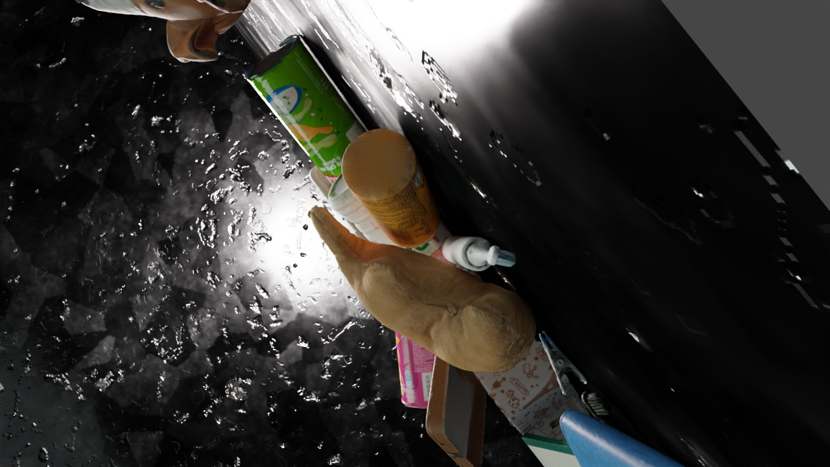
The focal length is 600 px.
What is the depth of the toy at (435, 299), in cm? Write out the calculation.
Edge pixels: (312, 223), (535, 325)
Actual size ≈ 21.8 cm
Size in pixels = sqrt((535 - 312)^2 + (325 - 223)^2) = 245 px
Depth = focal length * actual size / size in pixels = 600 * 21.8 / 245 = 53.4 cm
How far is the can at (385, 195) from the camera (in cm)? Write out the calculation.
Edge pixels: (362, 133), (419, 246)
Actual size ≈ 10.8 cm
Size in pixels = sqrt((419 - 362)^2 + (246 - 133)^2) = 127 px
Depth = focal length * actual size / size in pixels = 600 * 10.8 / 127 = 51.0 cm
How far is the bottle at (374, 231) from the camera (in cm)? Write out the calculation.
Edge pixels: (311, 169), (451, 236)
Actual size ≈ 16.7 cm
Size in pixels = sqrt((451 - 311)^2 + (236 - 169)^2) = 155 px
Depth = focal length * actual size / size in pixels = 600 * 16.7 / 155 = 64.6 cm
